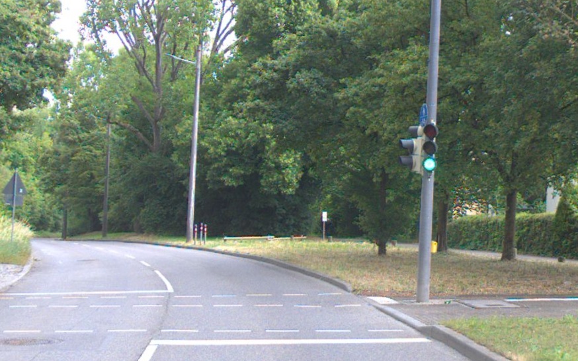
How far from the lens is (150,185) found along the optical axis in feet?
238

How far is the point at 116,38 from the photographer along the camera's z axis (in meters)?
70.9

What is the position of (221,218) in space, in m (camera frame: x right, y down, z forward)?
(-4.19, 2.28, 67.31)

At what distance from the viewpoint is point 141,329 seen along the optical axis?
48.6ft

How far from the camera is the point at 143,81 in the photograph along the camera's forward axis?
76.1 m

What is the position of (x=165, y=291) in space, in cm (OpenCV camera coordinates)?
(-258, 222, 2263)

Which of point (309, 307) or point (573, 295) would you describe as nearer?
point (309, 307)

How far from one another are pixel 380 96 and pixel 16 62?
38.4 ft

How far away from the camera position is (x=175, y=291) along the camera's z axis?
72.9ft

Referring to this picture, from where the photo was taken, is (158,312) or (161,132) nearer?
(158,312)

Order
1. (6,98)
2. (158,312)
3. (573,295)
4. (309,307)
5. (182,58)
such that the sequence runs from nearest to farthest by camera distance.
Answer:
(158,312) < (309,307) < (573,295) < (6,98) < (182,58)

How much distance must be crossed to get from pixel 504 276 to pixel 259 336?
34.3 ft

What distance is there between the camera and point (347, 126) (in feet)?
94.4

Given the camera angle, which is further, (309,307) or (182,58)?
(182,58)

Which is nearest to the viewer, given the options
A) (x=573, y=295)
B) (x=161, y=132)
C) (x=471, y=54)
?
(x=573, y=295)

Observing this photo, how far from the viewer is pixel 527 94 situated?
23.2m

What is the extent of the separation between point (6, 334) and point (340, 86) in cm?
1821

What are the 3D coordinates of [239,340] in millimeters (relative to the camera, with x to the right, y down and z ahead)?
(-632, 1939, 13606)

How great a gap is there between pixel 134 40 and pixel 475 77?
186ft

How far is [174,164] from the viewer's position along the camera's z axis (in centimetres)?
6958

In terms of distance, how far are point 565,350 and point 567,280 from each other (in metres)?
12.2

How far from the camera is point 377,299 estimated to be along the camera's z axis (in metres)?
20.1

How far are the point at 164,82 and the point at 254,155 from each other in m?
13.4
